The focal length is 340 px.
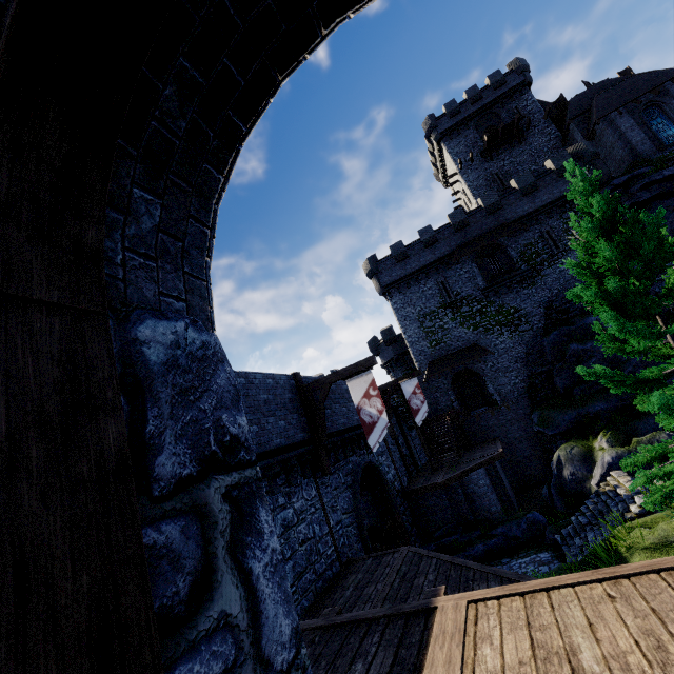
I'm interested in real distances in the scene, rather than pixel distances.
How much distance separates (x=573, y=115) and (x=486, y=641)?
4228 centimetres

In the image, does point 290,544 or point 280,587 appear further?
point 290,544

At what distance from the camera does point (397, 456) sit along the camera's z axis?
22359 millimetres

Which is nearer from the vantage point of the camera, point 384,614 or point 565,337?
point 384,614

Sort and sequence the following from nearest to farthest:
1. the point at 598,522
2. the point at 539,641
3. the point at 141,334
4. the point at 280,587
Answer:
1. the point at 141,334
2. the point at 280,587
3. the point at 539,641
4. the point at 598,522

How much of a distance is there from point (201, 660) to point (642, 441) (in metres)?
19.4

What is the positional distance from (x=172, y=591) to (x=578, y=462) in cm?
2426

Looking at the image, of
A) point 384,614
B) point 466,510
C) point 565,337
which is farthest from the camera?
point 565,337

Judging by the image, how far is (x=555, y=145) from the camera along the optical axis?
34.4 metres

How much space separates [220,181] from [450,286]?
103 feet

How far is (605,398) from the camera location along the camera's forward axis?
70.0 ft

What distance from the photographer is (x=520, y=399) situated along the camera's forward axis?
27.7 m

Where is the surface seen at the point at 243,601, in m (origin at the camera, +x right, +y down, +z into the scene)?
(-0.38, 1.08, 1.37)

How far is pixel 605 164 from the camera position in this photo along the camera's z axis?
27.5m

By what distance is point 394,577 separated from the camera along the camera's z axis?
9.44 meters

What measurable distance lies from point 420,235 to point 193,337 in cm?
3294

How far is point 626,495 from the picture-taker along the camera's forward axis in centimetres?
1254

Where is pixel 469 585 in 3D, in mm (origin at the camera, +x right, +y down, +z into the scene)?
(3064, 5750, 7812)

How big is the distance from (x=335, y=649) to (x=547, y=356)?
27.5m

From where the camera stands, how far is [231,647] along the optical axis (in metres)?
1.25

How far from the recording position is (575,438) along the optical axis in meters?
20.6

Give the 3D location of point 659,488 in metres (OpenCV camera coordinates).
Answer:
(6.71, 3.14, 7.01)

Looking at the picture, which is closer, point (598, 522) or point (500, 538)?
point (598, 522)
